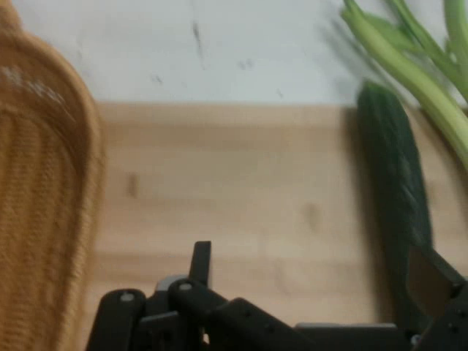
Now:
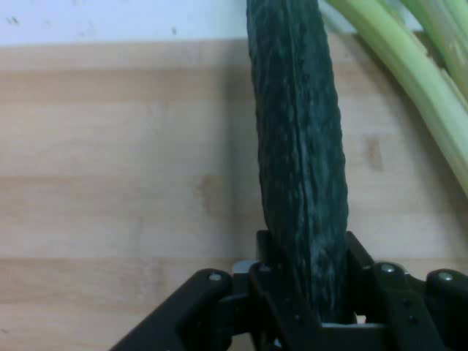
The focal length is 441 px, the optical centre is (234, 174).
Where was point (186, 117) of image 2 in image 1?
[296, 162]
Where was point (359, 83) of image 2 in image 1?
[422, 143]
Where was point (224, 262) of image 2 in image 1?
[329, 265]
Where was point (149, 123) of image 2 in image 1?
[270, 165]
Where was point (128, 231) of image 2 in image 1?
[259, 241]
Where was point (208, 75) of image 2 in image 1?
[311, 131]
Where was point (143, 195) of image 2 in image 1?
[268, 217]
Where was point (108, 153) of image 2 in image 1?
[242, 185]
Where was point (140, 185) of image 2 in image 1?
[265, 209]
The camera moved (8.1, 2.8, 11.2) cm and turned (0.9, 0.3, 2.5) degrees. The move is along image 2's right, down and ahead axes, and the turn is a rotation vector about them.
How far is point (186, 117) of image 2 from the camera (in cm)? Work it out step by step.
Same point in image 1: (296, 162)
Lens distortion: small
With the camera's turn undone = (296, 162) rotated by (-0.9, -0.3, -2.5) degrees = (293, 166)
Parallax in x = 293 - 186 = 107 px
Pixels from centre = 293 - 234 = 59 px
Depth = (focal length × move right - pixels from centre × move ahead) / parallax = (441 × 8.1 - 59 × 11.2) / 107 = (3572.1 - 660.8) / 107 = 2911.3 / 107 = 27.2 cm
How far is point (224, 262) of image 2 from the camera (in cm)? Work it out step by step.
Same point in image 1: (329, 265)
Lens distortion: small
With the camera's turn undone = (329, 265) rotated by (-0.9, -0.3, -2.5) degrees = (331, 268)
Parallax in x = 331 - 224 = 107 px
Pixels from centre = 331 - 234 = 97 px
Depth = (focal length × move right - pixels from centre × move ahead) / parallax = (441 × 8.1 - 97 × 11.2) / 107 = (3572.1 - 1086.4) / 107 = 2485.7 / 107 = 23.2 cm
